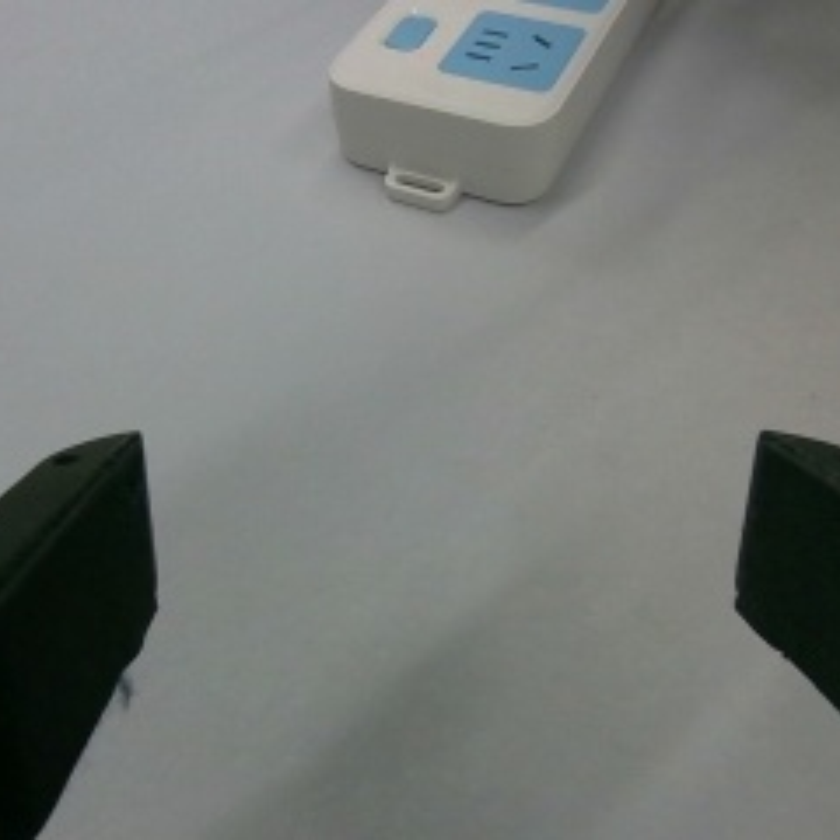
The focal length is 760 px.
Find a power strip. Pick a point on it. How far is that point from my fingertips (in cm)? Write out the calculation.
Where the fingertips would meet: pixel (453, 470), depth ~ 11.4 cm
Power strip: pixel (467, 78), depth ~ 21.2 cm
Forward = object depth - fingertip depth = 21.2 - 11.4 = 9.8 cm
Right of the fingertips ~ 1.2 cm
Down from the fingertips ~ -10.3 cm
Distance = sqrt(forward**2 + right**2 + down**2) = sqrt(9.8**2 + 1.2**2 + (-10.3)**2) = 14.3 cm
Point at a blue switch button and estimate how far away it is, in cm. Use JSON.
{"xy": [407, 40], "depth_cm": 22.6}
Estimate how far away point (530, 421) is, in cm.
18.2
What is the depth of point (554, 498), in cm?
17.0
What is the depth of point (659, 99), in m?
0.25
